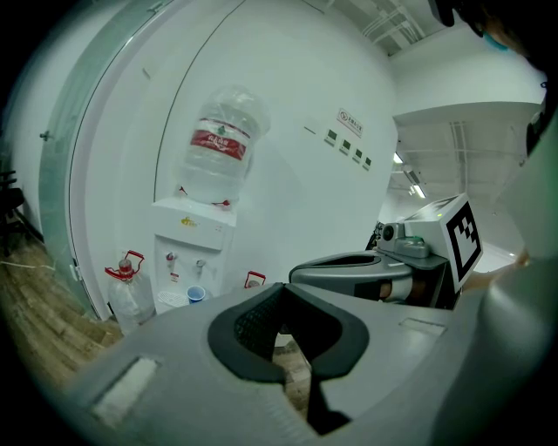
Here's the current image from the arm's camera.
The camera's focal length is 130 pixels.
The camera sees the dispenser at (193, 247) at a depth of 0.419 meters.
The camera sees point (270, 296) at a depth of 0.084 meters.
The vector from the dispenser at (193, 247) to point (166, 289) has a length of 0.260 meters.
Seen from the camera, of point (404, 213) and point (316, 230) the further one is point (404, 213).
Measured from the camera, the closer of point (303, 241) and point (297, 295) is point (297, 295).
Point (189, 277) appears at a camera distance of 0.443 meters.
From where the picture was taken, point (166, 289) is about 0.417 meters away.
